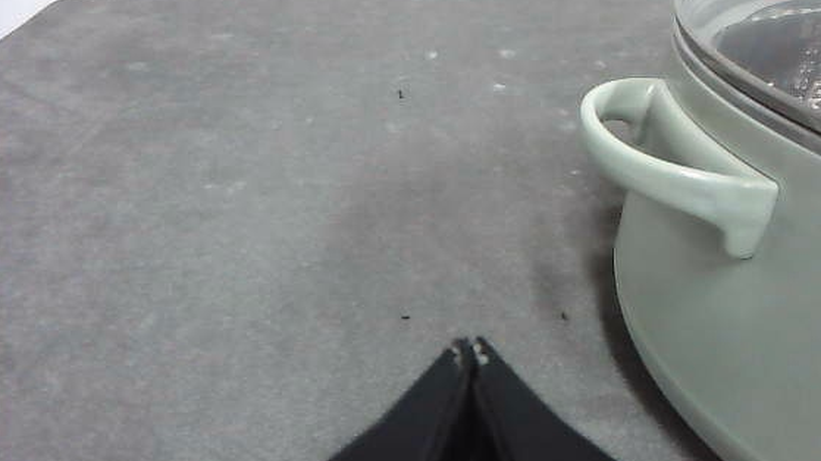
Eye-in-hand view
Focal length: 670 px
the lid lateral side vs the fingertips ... Right
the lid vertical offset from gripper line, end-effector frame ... Up 0.051 metres
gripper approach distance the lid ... 0.187 metres
